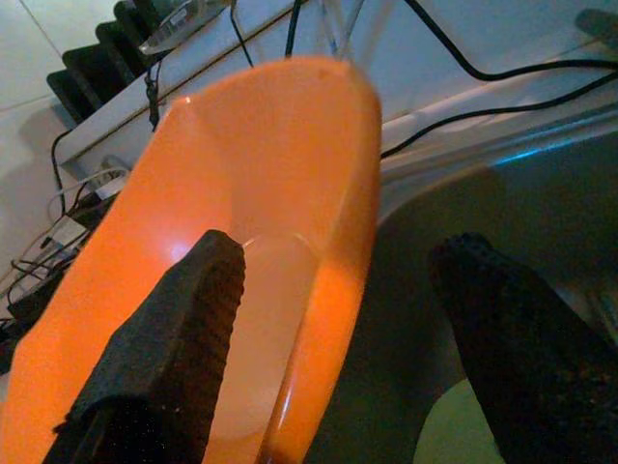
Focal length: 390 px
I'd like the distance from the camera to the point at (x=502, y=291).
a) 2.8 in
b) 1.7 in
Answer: a)
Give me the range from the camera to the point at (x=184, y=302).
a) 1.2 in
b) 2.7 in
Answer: b)
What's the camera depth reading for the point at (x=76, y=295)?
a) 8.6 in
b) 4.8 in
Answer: a)
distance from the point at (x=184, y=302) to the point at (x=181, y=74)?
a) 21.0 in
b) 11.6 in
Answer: a)
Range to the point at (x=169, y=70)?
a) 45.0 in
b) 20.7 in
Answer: b)
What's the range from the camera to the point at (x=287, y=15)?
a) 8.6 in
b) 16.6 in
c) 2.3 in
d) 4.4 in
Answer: b)
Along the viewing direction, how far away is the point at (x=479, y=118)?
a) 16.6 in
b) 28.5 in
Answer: a)
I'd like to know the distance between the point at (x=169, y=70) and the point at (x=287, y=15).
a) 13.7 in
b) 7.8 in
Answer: b)
